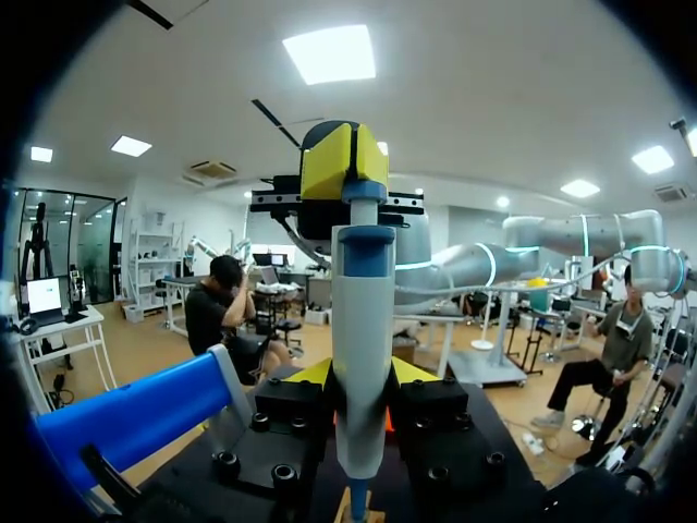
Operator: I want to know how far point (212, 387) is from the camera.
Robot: About 0.21 meters
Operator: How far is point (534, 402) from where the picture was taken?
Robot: About 1.38 meters
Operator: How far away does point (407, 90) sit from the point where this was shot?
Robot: About 1.53 meters
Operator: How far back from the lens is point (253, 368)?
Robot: About 1.20 meters
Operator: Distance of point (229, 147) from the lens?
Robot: About 2.50 meters
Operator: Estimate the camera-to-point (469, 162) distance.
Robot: About 2.82 meters
